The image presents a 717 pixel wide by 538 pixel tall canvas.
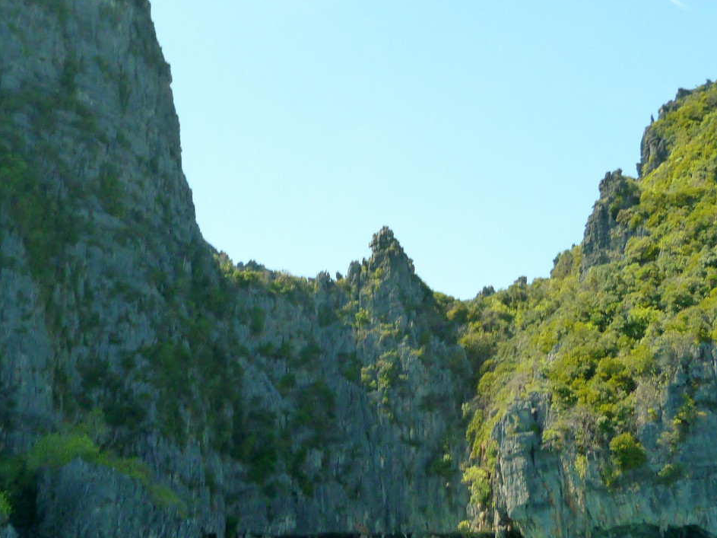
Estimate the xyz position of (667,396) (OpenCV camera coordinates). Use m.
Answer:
(19.12, 7.88, 65.81)

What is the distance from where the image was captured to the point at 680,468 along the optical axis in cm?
6357

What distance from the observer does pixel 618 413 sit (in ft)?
223

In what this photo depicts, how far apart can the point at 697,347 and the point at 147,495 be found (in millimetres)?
35418

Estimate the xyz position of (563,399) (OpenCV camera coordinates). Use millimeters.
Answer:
(13694, 8671, 71095)

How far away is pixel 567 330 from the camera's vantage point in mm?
79147

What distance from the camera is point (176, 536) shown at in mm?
65904

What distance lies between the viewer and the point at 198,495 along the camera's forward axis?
78.7 meters

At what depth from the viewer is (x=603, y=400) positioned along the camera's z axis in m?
69.4

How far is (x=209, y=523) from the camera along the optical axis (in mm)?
78260

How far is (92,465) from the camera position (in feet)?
208

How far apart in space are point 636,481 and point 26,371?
40.2 meters

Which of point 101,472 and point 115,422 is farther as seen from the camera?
point 115,422

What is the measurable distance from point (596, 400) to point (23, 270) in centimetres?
4036

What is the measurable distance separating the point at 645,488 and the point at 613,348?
1171cm

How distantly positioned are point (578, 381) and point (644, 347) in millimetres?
4973

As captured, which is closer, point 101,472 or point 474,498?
point 101,472

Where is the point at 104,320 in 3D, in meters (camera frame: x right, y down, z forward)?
(-19.31, 3.90, 79.92)

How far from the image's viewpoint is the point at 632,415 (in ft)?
222

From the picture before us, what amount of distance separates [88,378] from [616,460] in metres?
37.9

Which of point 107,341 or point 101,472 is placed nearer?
point 101,472
